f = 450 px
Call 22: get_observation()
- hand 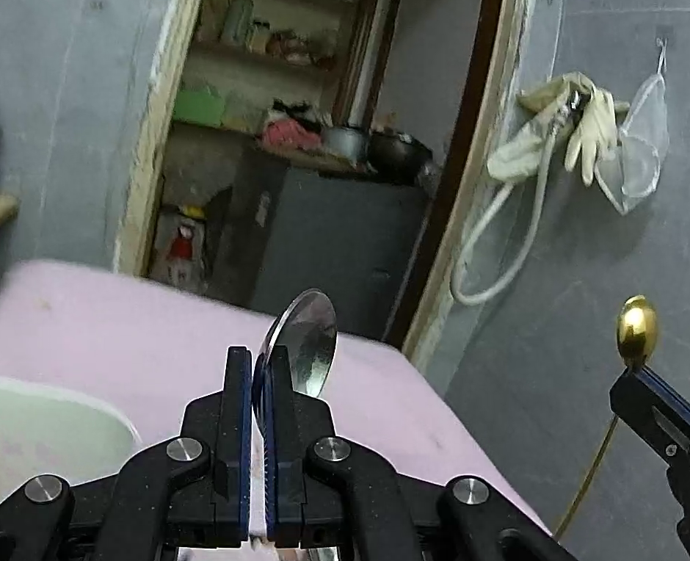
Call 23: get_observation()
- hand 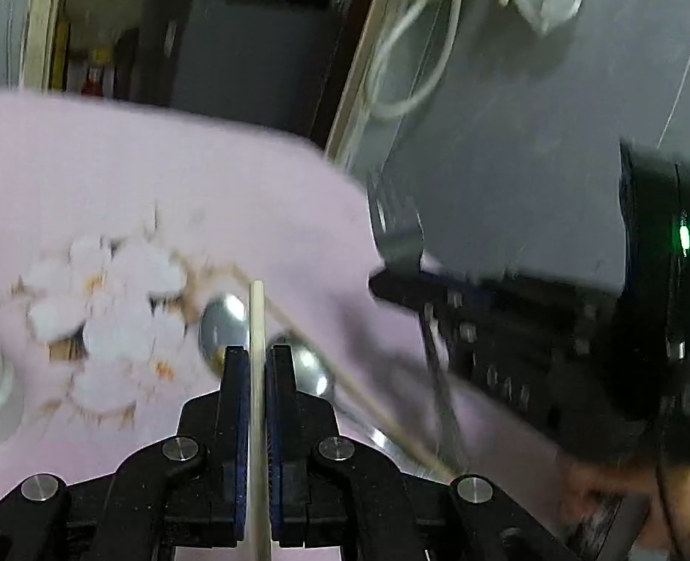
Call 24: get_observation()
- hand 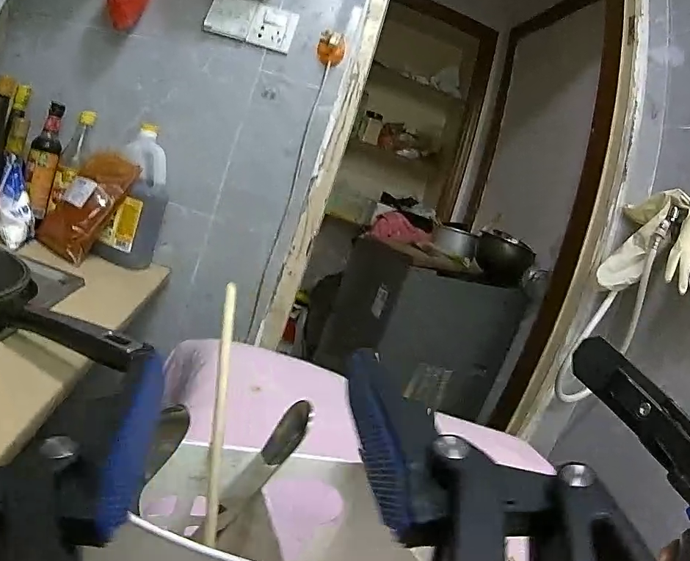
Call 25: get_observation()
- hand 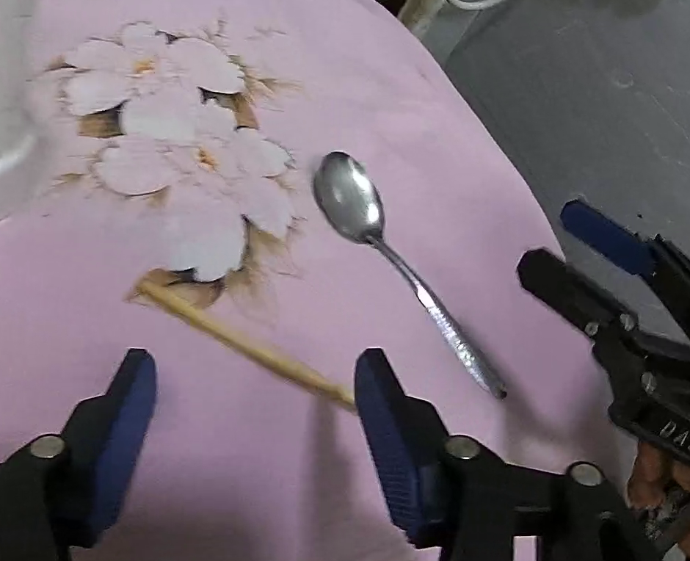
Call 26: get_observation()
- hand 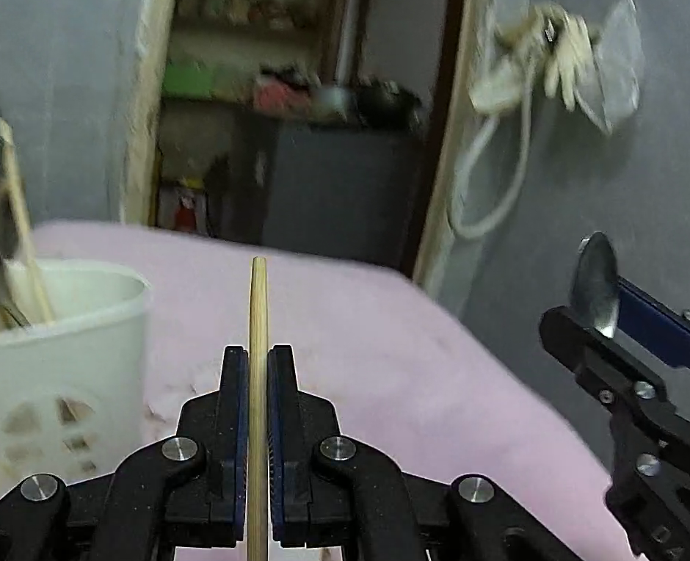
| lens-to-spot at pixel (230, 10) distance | 1.78 m |
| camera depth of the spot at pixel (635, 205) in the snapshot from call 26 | 0.71 m |
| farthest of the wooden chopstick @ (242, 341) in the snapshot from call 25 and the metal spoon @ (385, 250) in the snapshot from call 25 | The metal spoon |
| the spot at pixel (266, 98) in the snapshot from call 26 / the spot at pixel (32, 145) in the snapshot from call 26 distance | 1.28 m |
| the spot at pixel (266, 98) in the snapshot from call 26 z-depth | 1.80 m |
